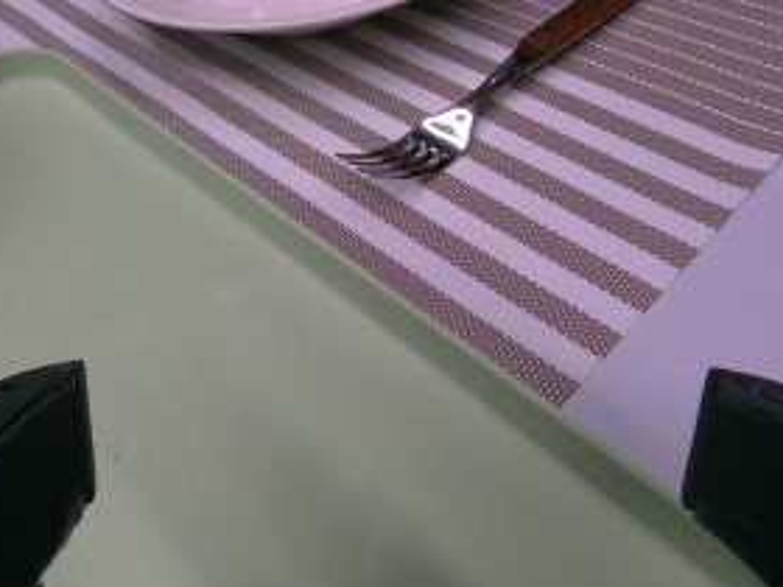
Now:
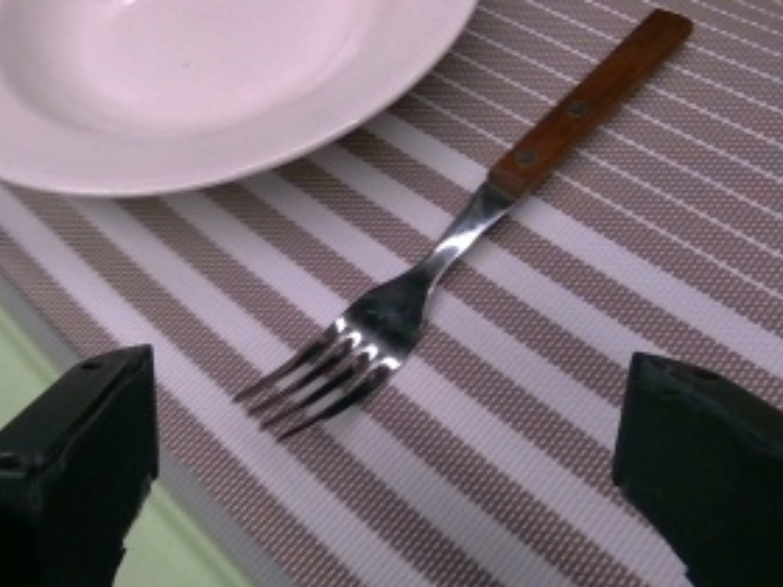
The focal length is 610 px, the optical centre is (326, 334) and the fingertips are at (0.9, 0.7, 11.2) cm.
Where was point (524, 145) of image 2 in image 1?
[542, 23]
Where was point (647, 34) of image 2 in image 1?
out of view
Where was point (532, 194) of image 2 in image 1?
[550, 63]
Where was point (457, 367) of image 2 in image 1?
[498, 164]
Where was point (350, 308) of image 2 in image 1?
[411, 128]
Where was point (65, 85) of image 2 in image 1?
out of view
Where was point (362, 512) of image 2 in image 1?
[437, 249]
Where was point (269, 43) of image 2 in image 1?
out of view
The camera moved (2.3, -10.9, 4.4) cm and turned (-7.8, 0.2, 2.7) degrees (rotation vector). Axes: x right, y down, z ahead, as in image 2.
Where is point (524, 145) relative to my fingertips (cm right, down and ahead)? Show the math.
In image 1: (542, 23)
Lens distortion: small
Without the rotation = (542, 23) rotated by (7.8, -0.2, -2.7) degrees = (540, -101)
Shift in y = -101 - 145 = -246 px
Pixels from centre = -101 - 334 = -435 px
Depth = (focal length * move down - pixels from centre * move ahead) / shift = (610 * (-10.9) - (-435) * 4.4) / (-246) = (-6649 - (-1914)) / (-246) = -4735 / (-246) = 19.2 cm
Right of the camera = (x - centre x) * depth / focal length = (524 - 326) * 19.2 / 610 = 6.2 cm
Down from the camera = (y - centre y) * depth / focal length = (145 - 334) * 19.2 / 610 = -5.9 cm
Offset = (right, down, depth) - fingertips = (6.2, -5.9, 19.2) - (0.9, 0.7, 11.2) = (5.3, -6.6, 8.0) cm
Between the fingers? no
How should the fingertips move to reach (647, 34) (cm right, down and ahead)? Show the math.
In image 1: out of view, so can't triangulate
Estimated depth ≈ 21.0 cm
Right of the camera ≈ 11.2 cm
Down from the camera ≈ -10.5 cm
Offset = (right, down, depth) - fingertips = (11.2, -10.5, 21.0) - (0.9, 0.7, 11.2) = (10.3, -11.2, 9.8) cm
Between the fingers? no
